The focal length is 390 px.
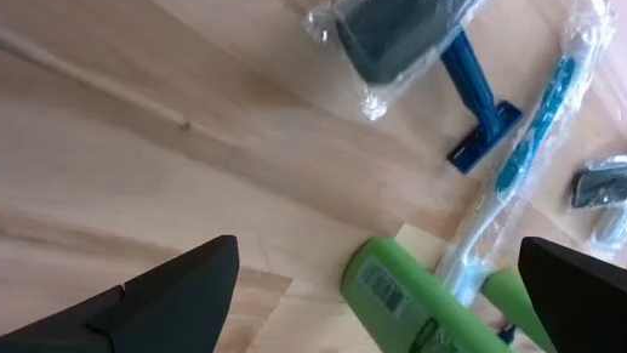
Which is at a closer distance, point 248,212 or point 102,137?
point 102,137

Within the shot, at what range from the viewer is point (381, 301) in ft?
0.52

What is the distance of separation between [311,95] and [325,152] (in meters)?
0.02

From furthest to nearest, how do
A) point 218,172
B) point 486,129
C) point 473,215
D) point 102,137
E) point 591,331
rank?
point 473,215 → point 486,129 → point 218,172 → point 102,137 → point 591,331

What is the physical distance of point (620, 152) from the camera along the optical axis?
10.10 inches

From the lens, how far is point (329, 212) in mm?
166

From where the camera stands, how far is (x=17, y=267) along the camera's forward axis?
12.3 centimetres

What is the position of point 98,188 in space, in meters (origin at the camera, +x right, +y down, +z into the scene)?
(-0.064, 0.004, 0.122)

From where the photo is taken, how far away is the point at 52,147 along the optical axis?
112mm

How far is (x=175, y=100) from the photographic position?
120mm

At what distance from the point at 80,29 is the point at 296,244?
0.10 meters

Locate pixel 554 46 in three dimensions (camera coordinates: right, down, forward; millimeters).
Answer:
(114, -62, 179)

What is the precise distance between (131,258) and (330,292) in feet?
0.30

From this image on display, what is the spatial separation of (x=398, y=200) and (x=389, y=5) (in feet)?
0.29

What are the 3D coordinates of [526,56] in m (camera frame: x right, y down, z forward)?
(0.098, -0.055, 0.173)

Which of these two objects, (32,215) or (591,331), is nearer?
(591,331)

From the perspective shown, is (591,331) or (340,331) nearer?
(591,331)

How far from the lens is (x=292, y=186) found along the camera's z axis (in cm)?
15.1

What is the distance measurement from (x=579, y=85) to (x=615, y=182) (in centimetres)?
8.9

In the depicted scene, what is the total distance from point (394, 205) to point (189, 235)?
0.296 feet

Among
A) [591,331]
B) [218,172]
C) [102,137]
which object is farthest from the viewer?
[218,172]

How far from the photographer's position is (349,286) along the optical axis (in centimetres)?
17.6

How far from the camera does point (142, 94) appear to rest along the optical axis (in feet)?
0.38
